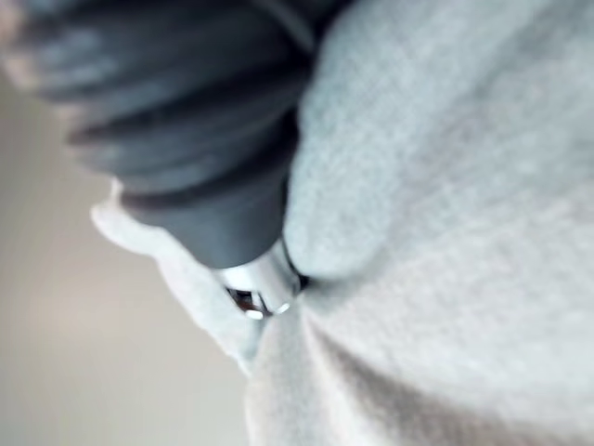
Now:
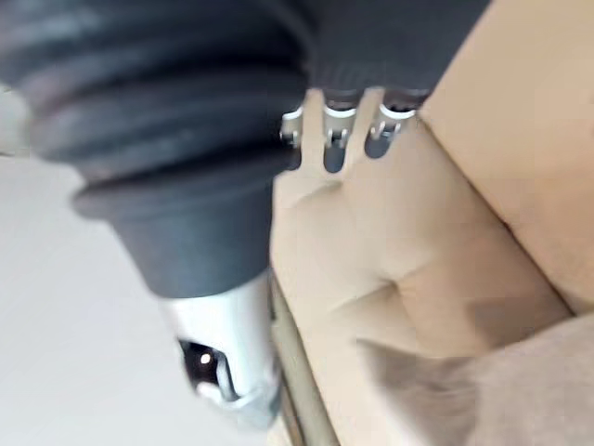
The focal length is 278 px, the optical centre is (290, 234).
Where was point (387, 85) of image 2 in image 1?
on the gripper
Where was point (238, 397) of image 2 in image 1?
moved
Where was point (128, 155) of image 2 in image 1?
on the gripper
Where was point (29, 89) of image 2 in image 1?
moved
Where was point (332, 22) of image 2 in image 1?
on the gripper
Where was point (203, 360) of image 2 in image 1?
moved
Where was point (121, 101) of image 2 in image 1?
on the gripper
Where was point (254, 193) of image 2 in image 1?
on the gripper
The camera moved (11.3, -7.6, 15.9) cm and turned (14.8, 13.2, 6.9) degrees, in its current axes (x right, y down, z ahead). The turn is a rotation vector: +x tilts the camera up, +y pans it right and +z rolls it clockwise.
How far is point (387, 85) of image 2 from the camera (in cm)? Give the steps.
Match in image 1: it moves with the camera, so can't triangulate
Estimated depth ≈ 7.1 cm
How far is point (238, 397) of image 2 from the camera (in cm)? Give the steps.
Match in image 1: it moved, so can't triangulate
Estimated depth ≈ 12.2 cm
